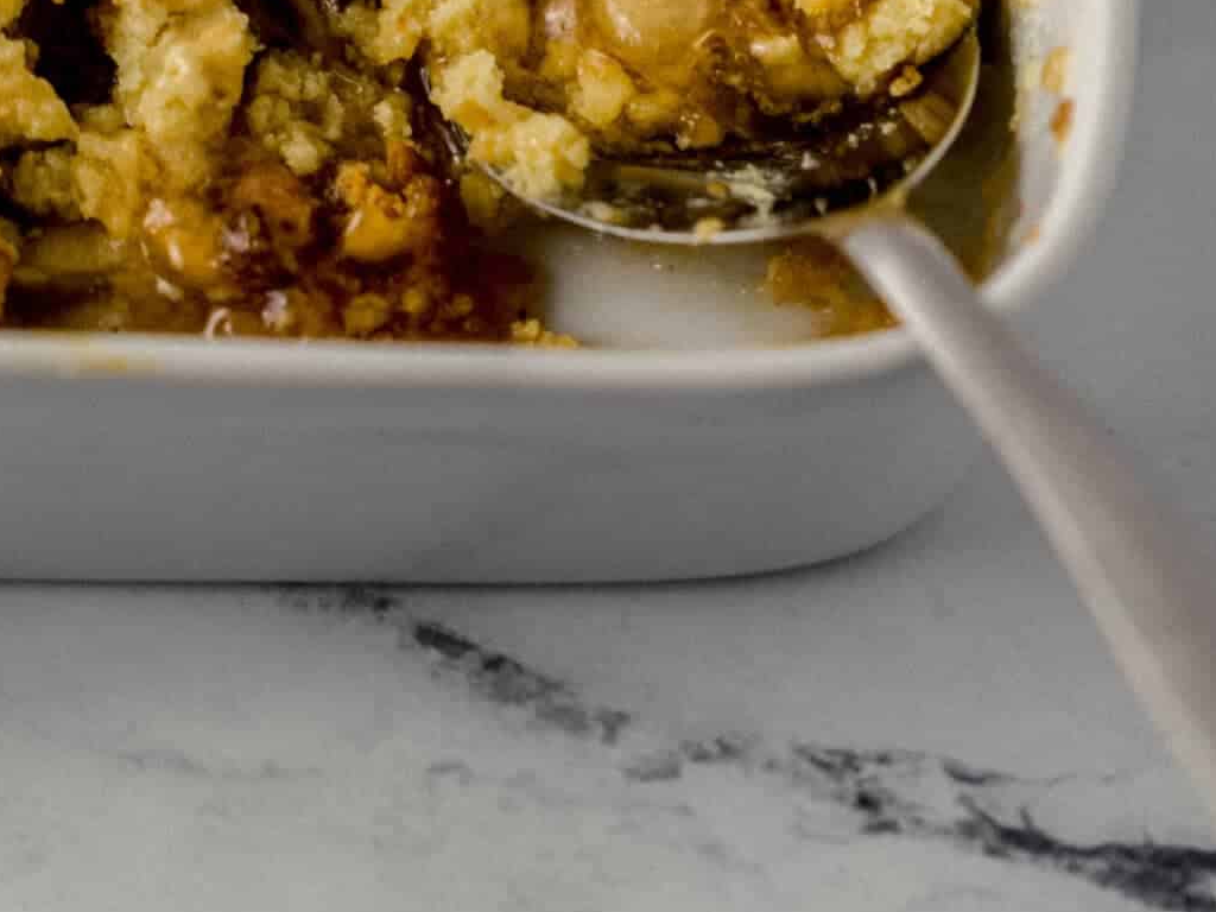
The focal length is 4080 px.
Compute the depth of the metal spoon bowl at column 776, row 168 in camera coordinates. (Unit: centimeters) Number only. 57.7
